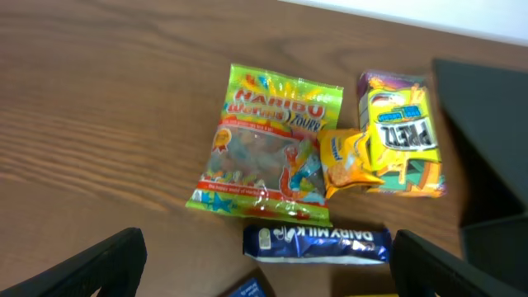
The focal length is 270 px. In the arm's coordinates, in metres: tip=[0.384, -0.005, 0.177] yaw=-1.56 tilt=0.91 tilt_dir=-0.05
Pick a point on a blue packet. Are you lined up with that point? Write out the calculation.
Blue packet: at (281, 243)
Spot straight below the gripper: (250, 265)
Gap right in the picture: about 0.028 m
Gap up in the picture: about 0.019 m
Picture right, in the arm's axes = (cos(yaw), sin(yaw)) = (cos(-1.56), sin(-1.56)) = (0.011, -1.000)
Picture up, in the arm's axes = (-sin(yaw), cos(yaw)) = (1.000, 0.011)
Move = gap right * picture right + gap up * picture up = 0.028 * (0.011, -1.000) + 0.019 * (1.000, 0.011) = (0.019, -0.028) m
Target = tip + move = (0.384, -0.005) + (0.019, -0.028) = (0.403, -0.033) m
Distance to move = sqrt(0.019^2 + (-0.028)^2) = 0.034 m
Lined up (within 0.02 m)? 0.034 >= 0.02, so no
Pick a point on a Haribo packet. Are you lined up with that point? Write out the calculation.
Haribo packet: at (261, 180)
Spot straight below the gripper: (250, 265)
Gap right in the picture: about 0.008 m
Gap up in the picture: about 0.079 m
Picture right, in the arm's axes = (cos(yaw), sin(yaw)) = (cos(-1.56), sin(-1.56)) = (0.011, -1.000)
Picture up, in the arm's axes = (-sin(yaw), cos(yaw)) = (1.000, 0.011)
Move = gap right * picture right + gap up * picture up = 0.008 * (0.011, -1.000) + 0.079 * (1.000, 0.011) = (0.079, -0.007) m
Target = tip + move = (0.384, -0.005) + (0.079, -0.007) = (0.463, -0.012) m
Distance to move = sqrt(0.079^2 + (-0.007)^2) = 0.079 m
Lined up (within 0.02 m)? 0.079 >= 0.02, so no
